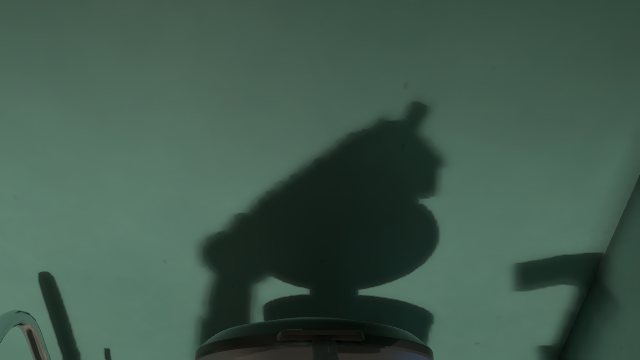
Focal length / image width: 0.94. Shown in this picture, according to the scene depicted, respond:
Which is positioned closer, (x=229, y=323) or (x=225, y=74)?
(x=225, y=74)

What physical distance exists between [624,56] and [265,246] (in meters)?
0.547

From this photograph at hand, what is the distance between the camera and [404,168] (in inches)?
32.67

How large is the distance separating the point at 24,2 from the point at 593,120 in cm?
71.1

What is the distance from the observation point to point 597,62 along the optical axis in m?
0.743

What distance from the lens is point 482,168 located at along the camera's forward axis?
833mm

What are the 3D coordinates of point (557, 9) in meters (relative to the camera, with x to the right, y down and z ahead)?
(0.276, -0.198, 0.701)

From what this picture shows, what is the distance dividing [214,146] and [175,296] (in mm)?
299

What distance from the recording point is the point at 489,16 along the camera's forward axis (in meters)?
0.704

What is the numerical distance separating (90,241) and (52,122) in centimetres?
20.4

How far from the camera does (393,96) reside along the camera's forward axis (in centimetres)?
76.3

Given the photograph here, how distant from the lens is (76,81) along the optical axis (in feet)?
2.424

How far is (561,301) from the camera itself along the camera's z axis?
99.9 cm

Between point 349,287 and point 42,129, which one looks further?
point 349,287

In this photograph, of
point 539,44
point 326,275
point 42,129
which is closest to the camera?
point 539,44

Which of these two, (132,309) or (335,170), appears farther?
(132,309)

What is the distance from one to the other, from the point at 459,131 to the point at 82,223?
0.548 metres

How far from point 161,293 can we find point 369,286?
33.2cm

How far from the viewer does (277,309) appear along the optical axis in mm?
992

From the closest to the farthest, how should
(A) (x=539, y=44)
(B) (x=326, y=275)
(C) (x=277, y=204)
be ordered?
(A) (x=539, y=44) < (C) (x=277, y=204) < (B) (x=326, y=275)

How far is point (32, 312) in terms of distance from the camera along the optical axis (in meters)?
0.980

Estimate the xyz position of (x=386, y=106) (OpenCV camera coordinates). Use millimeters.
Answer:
(85, -94, 771)

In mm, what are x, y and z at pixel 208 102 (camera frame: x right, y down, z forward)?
(-141, -98, 761)
